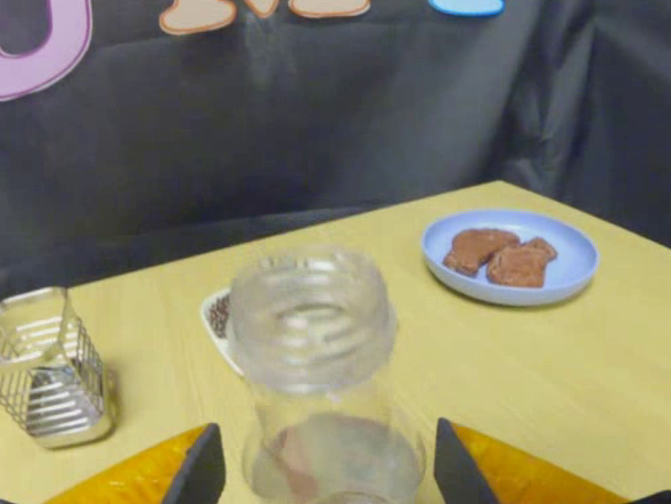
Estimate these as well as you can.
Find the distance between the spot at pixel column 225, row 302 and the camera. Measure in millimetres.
393 millimetres.
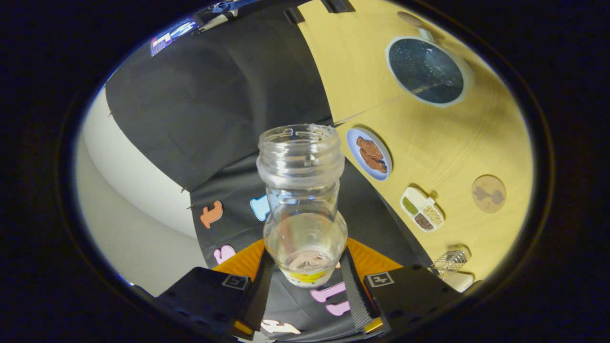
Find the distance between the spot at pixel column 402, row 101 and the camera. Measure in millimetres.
227 millimetres.
